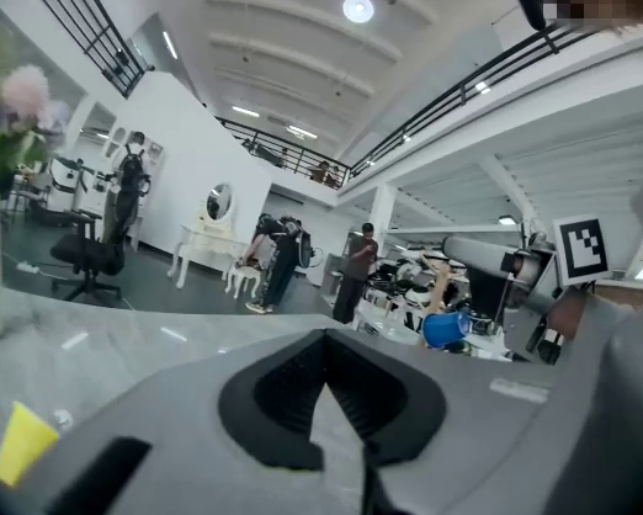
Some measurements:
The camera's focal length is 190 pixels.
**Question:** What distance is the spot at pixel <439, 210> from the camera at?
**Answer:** 3.59 m

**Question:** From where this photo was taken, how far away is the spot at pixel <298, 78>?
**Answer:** 4.38 m

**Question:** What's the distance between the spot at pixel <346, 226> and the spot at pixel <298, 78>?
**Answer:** 5.18 m

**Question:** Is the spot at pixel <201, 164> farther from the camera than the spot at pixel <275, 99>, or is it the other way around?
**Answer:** the spot at pixel <275, 99>

